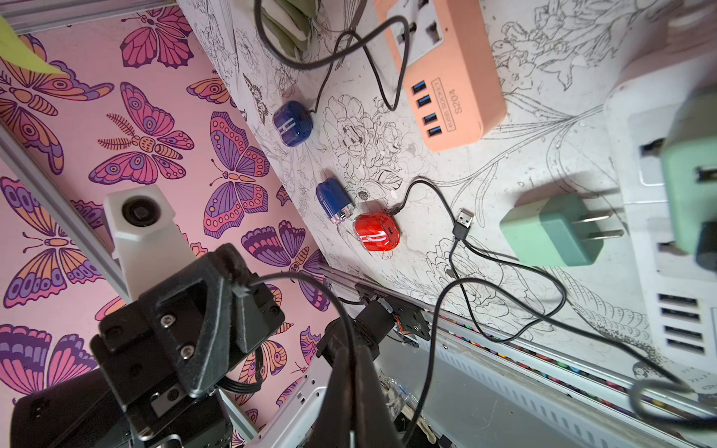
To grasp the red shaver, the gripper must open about 6.0 cm.
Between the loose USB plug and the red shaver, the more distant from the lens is the red shaver.
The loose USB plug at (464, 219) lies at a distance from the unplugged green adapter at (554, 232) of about 8.5 cm.
